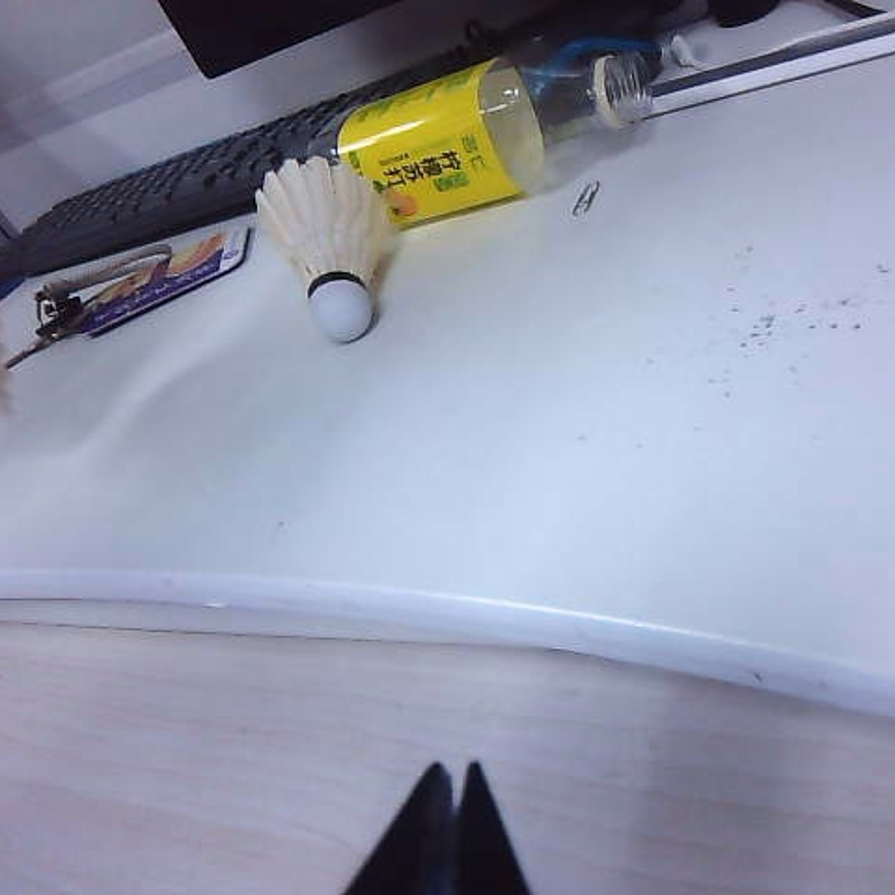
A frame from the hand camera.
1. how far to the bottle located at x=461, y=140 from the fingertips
about 35.6 cm
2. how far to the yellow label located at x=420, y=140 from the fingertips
about 36.7 cm
